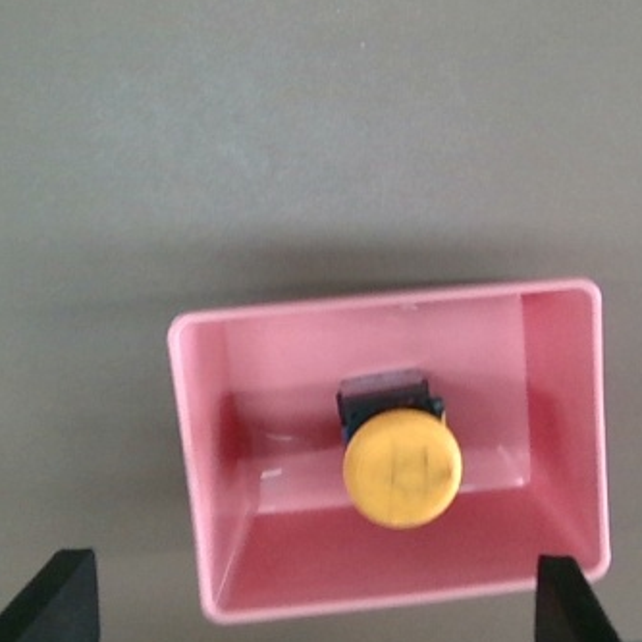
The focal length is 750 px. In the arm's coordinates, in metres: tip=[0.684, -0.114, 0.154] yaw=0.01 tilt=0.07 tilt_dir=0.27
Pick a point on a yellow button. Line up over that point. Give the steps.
Yellow button: pixel (403, 457)
Going straight down, the gripper lands at: (318, 407)
Error right in the image ≈ 0.027 m
Error up in the image ≈ 0.002 m
Image right, in the arm's axes = (cos(yaw), sin(yaw)) = (cos(0.01), sin(0.01)) = (1.000, 0.010)
Image up, in the arm's axes = (-sin(yaw), cos(yaw)) = (-0.010, 1.000)
Move = error right · image right + error up · image up = 0.027 · (1.000, 0.010) + 0.002 · (-0.010, 1.000) = (0.027, 0.002) m
Goal = tip + move = (0.684, -0.114) + (0.027, 0.002) = (0.711, -0.112) m
Distance to move = √(0.027² + 0.002²) = 0.027 m
Lined up already (within 0.02 m)? 0.027 ≥ 0.02, so no
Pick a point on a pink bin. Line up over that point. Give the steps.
Pink bin: pixel (508, 351)
Going straight down, the gripper lands at: (318, 407)
Error right in the image ≈ 0.081 m
Error up in the image ≈ 0.022 m
Image right, in the arm's axes = (cos(yaw), sin(yaw)) = (cos(0.01), sin(0.01)) = (1.000, 0.010)
Image up, in the arm's axes = (-sin(yaw), cos(yaw)) = (-0.010, 1.000)
Move = error right · image right + error up · image up = 0.081 · (1.000, 0.010) + 0.022 · (-0.010, 1.000) = (0.081, 0.023) m
Goal = tip + move = (0.684, -0.114) + (0.081, 0.023) = (0.765, -0.091) m
Distance to move = √(0.081² + 0.023²) = 0.084 m
Lined up already (within 0.02 m)? 0.084 ≥ 0.02, so no
